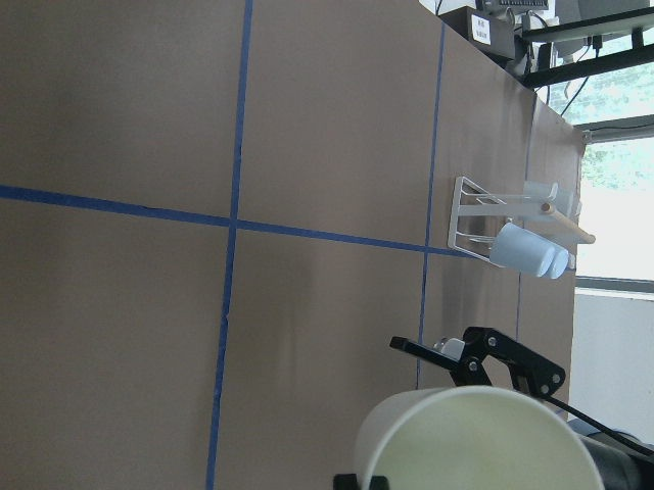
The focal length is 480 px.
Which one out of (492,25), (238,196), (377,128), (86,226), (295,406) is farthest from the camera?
(492,25)

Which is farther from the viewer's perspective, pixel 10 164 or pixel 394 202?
pixel 394 202

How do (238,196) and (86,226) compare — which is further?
(238,196)

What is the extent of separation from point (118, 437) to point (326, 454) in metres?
0.298

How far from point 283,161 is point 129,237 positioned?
0.684ft

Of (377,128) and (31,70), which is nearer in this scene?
(31,70)

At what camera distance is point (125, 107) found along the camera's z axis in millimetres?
436

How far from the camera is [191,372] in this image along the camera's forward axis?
49.2 cm

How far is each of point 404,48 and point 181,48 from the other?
394 millimetres

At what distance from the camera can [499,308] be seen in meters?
1.015

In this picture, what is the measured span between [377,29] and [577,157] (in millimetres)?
929

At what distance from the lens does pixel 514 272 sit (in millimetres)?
1067

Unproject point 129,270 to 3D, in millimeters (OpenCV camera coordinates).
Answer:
(-185, 21, 442)

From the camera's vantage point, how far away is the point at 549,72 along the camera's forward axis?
1193 mm

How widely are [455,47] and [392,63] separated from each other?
0.203 m

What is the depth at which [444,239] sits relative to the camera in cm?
84.5

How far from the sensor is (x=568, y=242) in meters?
0.935

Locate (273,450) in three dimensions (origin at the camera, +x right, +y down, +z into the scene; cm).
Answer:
(-6.5, 24.5, 57.3)

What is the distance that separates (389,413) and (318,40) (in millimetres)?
514

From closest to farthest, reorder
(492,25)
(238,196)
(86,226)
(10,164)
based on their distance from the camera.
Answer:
(10,164), (86,226), (238,196), (492,25)

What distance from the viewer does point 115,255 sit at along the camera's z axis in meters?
0.434

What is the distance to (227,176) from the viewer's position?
517mm

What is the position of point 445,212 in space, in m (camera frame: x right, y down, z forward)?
(0.209, -0.062, 0.846)
